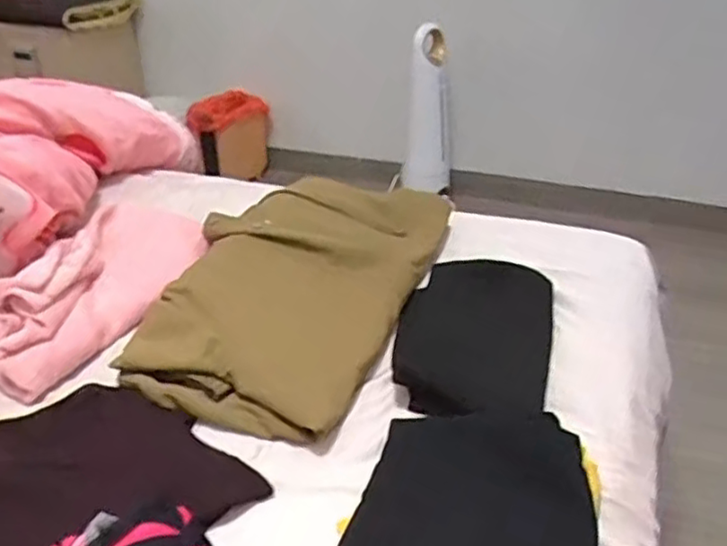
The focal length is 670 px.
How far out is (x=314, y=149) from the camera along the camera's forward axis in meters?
2.462

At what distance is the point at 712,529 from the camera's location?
1226 millimetres

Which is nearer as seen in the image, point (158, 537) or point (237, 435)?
point (158, 537)

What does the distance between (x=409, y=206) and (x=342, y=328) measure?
0.865ft

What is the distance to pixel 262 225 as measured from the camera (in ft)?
3.041

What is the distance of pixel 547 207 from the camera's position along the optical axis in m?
2.462

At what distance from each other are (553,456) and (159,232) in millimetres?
654

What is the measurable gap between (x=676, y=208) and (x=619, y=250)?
1.471m

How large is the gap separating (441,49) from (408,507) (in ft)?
5.002

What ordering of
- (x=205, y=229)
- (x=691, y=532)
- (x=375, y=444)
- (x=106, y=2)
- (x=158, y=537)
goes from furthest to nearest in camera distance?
(x=106, y=2) > (x=691, y=532) > (x=205, y=229) > (x=375, y=444) > (x=158, y=537)

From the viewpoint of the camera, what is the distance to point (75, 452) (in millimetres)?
647

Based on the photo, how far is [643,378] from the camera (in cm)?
82.1

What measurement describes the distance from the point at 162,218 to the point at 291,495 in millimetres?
530

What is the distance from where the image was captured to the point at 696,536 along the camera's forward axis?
48.05 inches

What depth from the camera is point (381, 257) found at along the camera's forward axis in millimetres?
901

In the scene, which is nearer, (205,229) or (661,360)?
(661,360)

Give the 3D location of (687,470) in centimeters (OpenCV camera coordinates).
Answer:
(62.9, 38.3, 131.0)

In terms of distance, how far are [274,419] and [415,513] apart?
0.195 m

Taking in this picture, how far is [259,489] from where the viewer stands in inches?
25.24

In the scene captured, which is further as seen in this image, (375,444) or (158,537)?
(375,444)

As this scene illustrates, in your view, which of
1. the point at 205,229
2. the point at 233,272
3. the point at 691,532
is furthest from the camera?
the point at 691,532

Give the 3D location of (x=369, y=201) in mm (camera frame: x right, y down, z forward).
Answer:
(9, -106, 1001)

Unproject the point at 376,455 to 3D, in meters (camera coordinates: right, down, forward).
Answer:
(0.013, 0.182, 0.673)
